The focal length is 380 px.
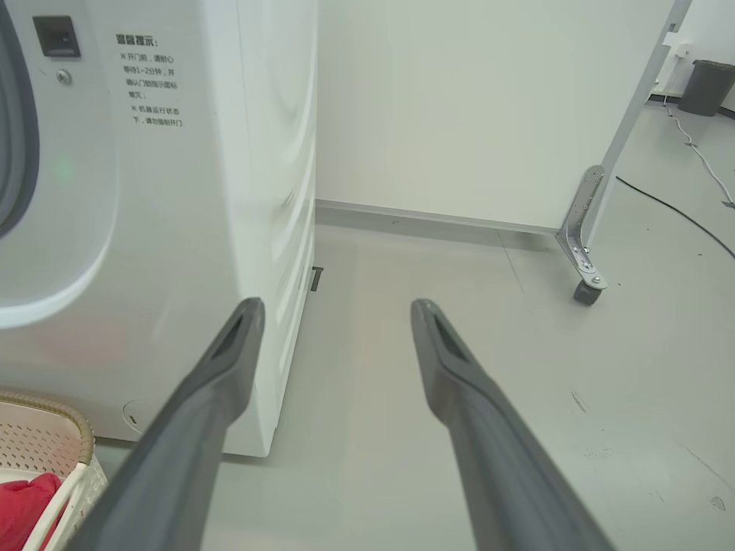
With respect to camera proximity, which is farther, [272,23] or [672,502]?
[672,502]

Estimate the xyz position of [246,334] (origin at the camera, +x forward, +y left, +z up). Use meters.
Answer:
(0.090, 0.030, -0.014)

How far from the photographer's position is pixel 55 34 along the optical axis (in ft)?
0.636

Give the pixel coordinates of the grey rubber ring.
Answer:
(17, 154)

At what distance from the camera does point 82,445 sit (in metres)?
0.308

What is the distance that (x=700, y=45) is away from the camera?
8.064 ft

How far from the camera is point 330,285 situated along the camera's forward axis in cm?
77.2

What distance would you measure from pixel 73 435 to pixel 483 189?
0.816 meters

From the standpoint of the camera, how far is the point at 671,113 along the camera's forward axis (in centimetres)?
229.2

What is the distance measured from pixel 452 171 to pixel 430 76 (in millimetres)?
187

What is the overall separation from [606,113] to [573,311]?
368 millimetres

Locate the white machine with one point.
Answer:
(177, 229)

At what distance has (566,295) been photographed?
835mm

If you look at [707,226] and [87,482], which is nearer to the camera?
[87,482]

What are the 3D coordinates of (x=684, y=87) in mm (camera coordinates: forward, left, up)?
(2546, -1951, 1156)

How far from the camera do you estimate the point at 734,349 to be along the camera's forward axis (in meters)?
0.752

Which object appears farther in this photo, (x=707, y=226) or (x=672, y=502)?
(x=707, y=226)

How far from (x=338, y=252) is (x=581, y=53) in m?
0.557

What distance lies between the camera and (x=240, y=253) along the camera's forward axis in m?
0.270
